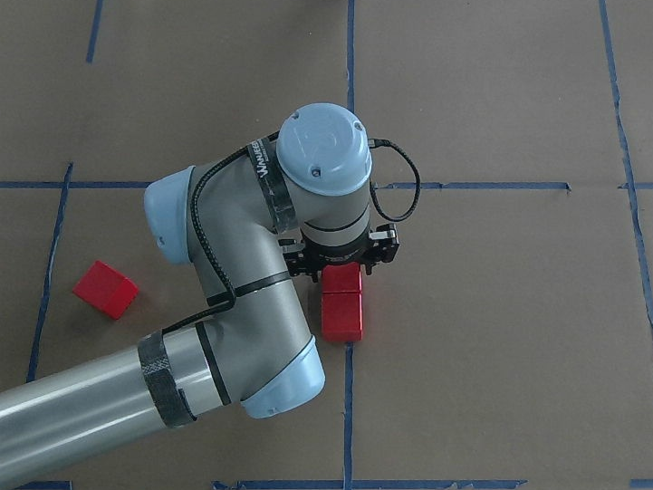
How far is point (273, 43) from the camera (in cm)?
98.0
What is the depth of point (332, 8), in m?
1.008
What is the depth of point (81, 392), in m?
0.490
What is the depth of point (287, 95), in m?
0.948
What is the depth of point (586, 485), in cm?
75.8
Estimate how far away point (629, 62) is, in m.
0.977
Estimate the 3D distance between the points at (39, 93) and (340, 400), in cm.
64.0
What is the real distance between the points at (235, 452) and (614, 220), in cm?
59.4
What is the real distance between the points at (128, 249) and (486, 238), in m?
0.489
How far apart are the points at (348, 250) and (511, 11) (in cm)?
58.1
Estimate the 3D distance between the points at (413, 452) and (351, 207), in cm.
34.7
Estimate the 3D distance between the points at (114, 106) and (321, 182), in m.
0.566
